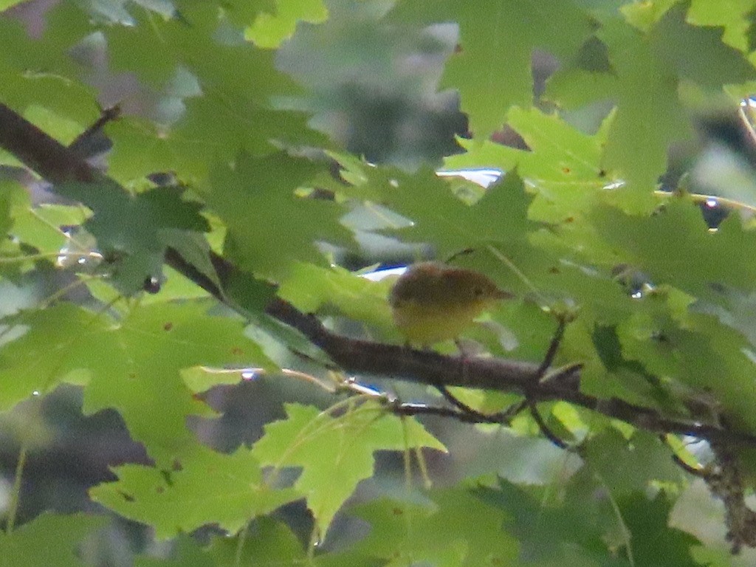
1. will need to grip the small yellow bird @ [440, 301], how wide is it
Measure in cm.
5.3 centimeters wide.
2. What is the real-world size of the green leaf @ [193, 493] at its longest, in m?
Maybe 0.149 meters.
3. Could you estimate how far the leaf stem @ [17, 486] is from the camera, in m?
0.994 meters or so.
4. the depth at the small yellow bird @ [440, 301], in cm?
The depth is 97.0 centimeters.
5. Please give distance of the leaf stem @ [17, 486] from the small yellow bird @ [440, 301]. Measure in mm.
Around 315 millimeters, point to point.
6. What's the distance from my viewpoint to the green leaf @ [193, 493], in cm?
Around 104.3 centimeters.
